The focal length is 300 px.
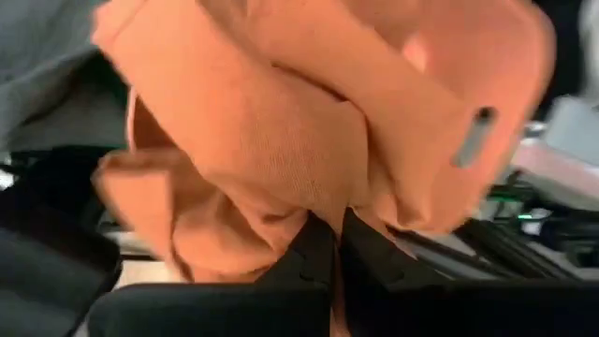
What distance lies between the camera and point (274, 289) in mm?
35

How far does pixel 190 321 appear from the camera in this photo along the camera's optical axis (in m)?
0.036

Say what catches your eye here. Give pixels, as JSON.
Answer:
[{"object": "rust-orange towel", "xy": [318, 200]}]

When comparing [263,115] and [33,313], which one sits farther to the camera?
[33,313]

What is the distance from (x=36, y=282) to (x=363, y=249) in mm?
162

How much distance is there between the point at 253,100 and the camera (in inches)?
3.88

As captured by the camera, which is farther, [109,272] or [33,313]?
[109,272]

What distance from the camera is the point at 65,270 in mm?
157

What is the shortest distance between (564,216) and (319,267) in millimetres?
509

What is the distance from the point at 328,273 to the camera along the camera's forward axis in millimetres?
63

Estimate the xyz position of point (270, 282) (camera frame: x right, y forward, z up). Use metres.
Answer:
(-0.006, 0.058, -0.021)

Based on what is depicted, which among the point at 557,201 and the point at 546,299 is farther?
the point at 557,201

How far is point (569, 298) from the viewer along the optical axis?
3.4cm

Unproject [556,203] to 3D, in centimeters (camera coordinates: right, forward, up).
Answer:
(35.7, 42.1, -4.5)

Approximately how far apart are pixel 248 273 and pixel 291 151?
5.4 cm

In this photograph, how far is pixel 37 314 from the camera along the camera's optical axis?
140mm

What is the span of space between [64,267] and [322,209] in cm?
14.9

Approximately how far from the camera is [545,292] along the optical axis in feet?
0.113
